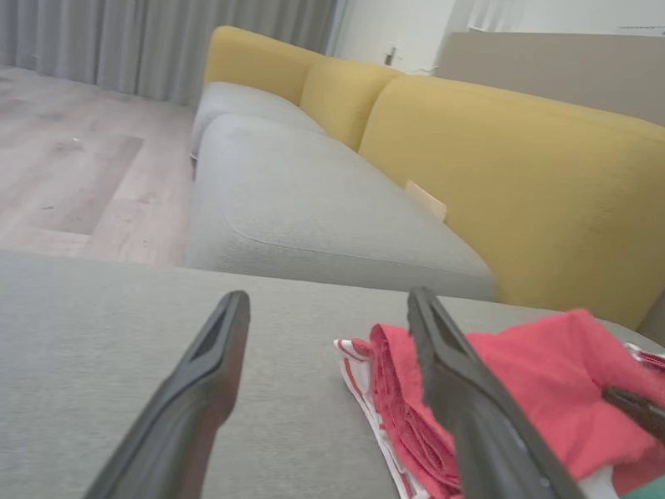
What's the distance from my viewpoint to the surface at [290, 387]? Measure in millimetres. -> About 286 mm.
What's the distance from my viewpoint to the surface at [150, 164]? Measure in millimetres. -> About 1830 mm.
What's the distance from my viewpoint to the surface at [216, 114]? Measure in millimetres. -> About 1659 mm.
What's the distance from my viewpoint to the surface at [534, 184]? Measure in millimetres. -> About 824 mm.
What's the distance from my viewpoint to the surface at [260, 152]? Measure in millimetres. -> About 1018 mm.
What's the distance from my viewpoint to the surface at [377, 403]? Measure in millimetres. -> About 275 mm.
